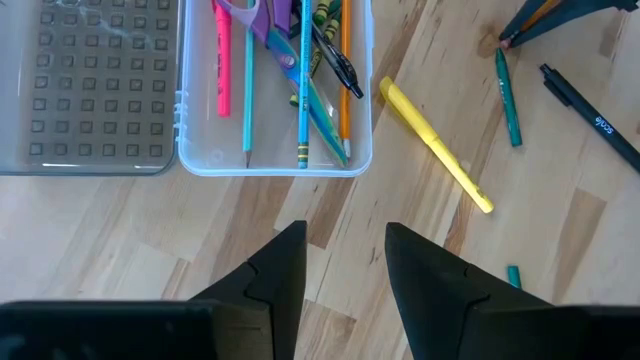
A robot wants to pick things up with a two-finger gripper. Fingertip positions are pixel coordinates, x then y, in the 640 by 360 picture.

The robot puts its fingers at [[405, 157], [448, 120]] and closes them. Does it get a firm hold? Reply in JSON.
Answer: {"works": true}

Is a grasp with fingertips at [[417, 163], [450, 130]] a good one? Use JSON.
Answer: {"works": true}

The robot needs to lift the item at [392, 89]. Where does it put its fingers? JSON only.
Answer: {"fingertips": [[420, 158], [447, 134]]}

